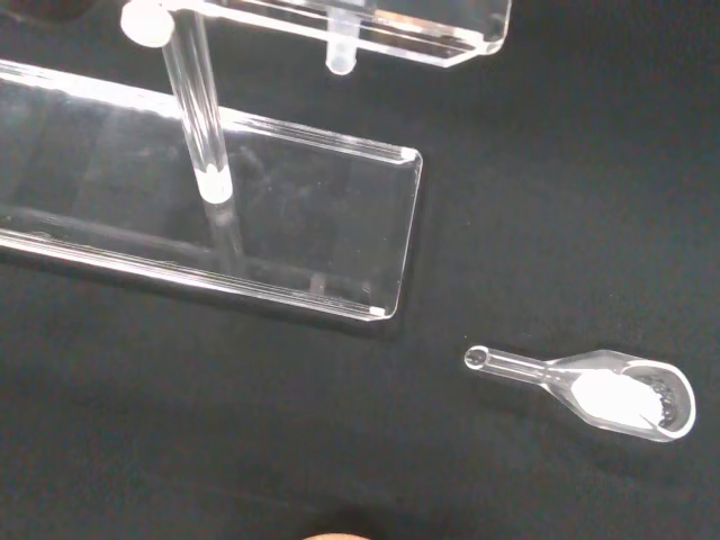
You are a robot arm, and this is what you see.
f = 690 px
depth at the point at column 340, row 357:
13 inches
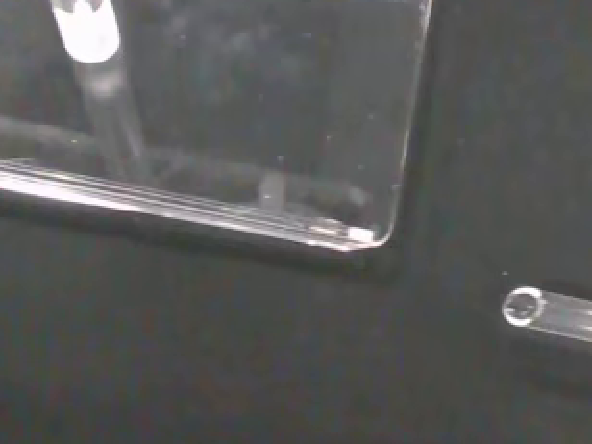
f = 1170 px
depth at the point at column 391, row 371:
13 inches
